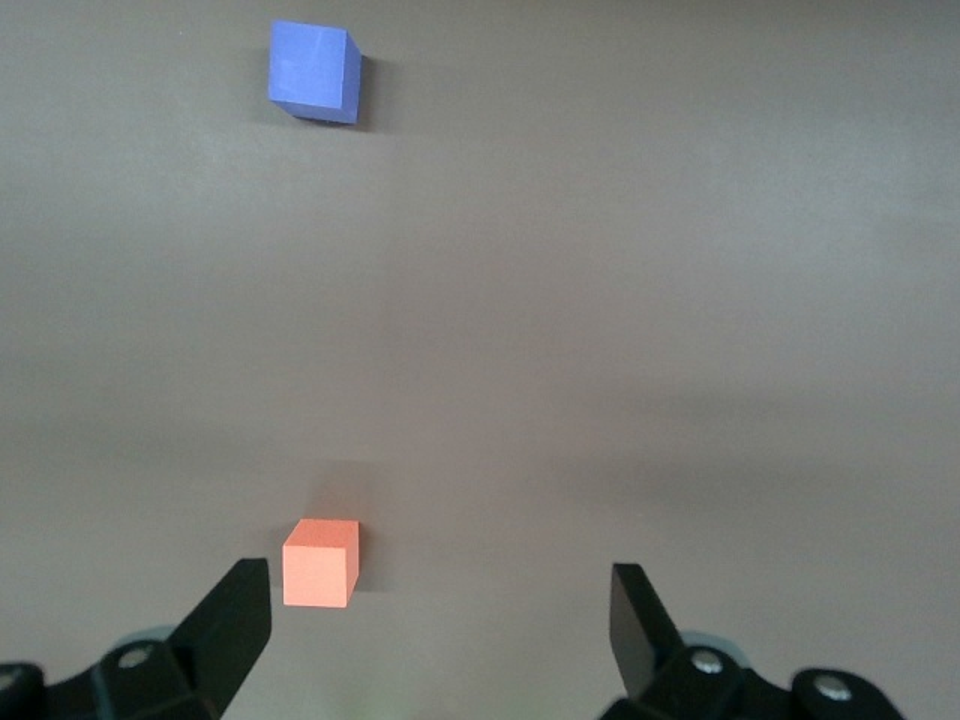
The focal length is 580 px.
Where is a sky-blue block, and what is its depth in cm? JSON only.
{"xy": [315, 59], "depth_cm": 46.2}
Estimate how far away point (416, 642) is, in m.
0.635
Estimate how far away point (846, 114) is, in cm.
53.4
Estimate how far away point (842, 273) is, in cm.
56.2
